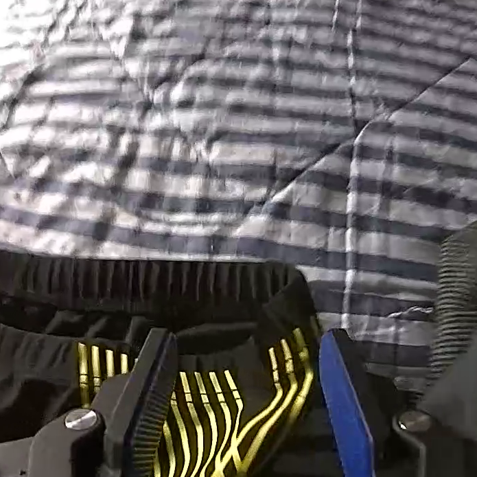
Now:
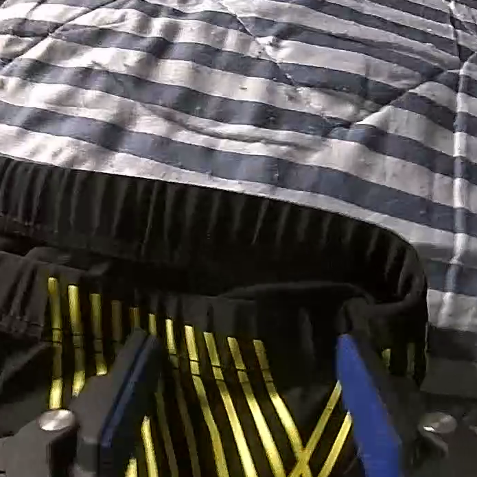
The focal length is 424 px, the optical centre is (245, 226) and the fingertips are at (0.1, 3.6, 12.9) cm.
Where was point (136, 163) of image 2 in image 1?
[118, 248]
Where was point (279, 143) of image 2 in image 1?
[213, 223]
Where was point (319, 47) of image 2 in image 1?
[239, 145]
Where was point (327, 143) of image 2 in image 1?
[247, 219]
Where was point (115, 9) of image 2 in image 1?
[93, 131]
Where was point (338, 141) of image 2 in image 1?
[255, 216]
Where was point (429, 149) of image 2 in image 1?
[324, 211]
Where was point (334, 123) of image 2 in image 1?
[252, 203]
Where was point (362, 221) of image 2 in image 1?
[275, 269]
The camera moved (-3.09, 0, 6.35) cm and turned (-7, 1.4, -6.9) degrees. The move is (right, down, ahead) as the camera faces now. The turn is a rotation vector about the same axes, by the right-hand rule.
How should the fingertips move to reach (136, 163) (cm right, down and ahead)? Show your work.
In image 1: (118, 248)
Lens distortion: too large to triangulate
Depth: about 14.0 cm
Right of the camera: about -3.7 cm
Down from the camera: about -2.2 cm
From the fingertips = (right, down, depth) - fingertips = (-3.7, -2.2, 14.0) - (0.1, 3.6, 12.9) = (-3.8, -5.8, 1.1) cm
Would closing now pinch that exact spot? no
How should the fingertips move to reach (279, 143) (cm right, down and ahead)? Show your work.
In image 1: (213, 223)
Lens distortion: small
Without the rotation = (213, 223) rotated by (7, -1.4, 6.9) degrees = (206, 166)
Disparity in x = 206 - 279 = -73 px
Pixels from centre = 206 - 245 = -39 px
Depth = (focal length * move right - pixels from centre * move ahead) / disparity = (424 * (-3.09) - (-39) * 6.35) / (-73) = (-1310.16 - (-247.65)) / (-73) = -1062.51 / (-73) = 14.6 cm
Right of the camera = (x - centre x) * depth / focal length = (279 - 245) * 14.6 / 424 = 1.2 cm
Down from the camera = (y - centre y) * depth / focal length = (143 - 226) * 14.6 / 424 = -2.9 cm
From the fingertips = (right, down, depth) - fingertips = (1.2, -2.9, 14.6) - (0.1, 3.6, 12.9) = (1.1, -6.5, 1.7) cm
Would closing now pinch that exact spot? no
